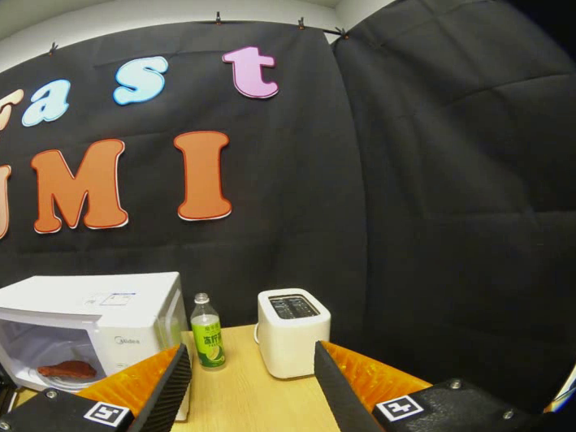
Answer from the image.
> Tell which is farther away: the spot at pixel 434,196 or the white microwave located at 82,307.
spot at pixel 434,196
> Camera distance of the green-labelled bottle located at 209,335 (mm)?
446
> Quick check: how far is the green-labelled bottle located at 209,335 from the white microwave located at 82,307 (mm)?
261
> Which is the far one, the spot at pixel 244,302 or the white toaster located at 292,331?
spot at pixel 244,302
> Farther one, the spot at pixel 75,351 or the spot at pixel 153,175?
spot at pixel 153,175
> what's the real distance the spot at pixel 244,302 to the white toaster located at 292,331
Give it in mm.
376
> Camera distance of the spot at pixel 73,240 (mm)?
597
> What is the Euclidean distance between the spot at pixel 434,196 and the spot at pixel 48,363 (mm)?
1112
